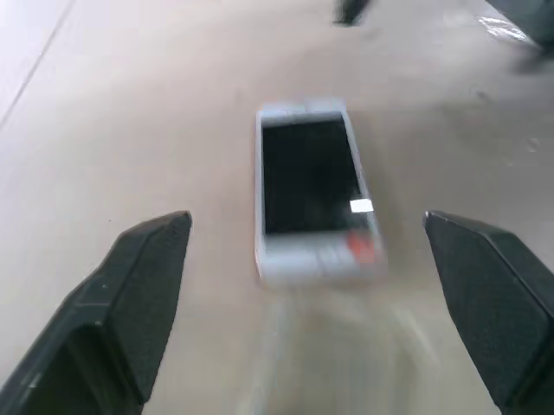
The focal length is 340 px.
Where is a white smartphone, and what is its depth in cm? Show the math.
Location: (316, 224)
Edges: (256, 197), (366, 187)
Size in pixels = √((366 − 256)² + (197 − 187)²) = 110 px
True size ≈ 5.5 cm
Distance = focal length × true size ÷ size in pixels = 340 × 5.5 ÷ 110 = 17.0 cm
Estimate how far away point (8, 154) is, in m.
0.19
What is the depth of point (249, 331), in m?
0.13
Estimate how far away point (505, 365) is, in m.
0.07
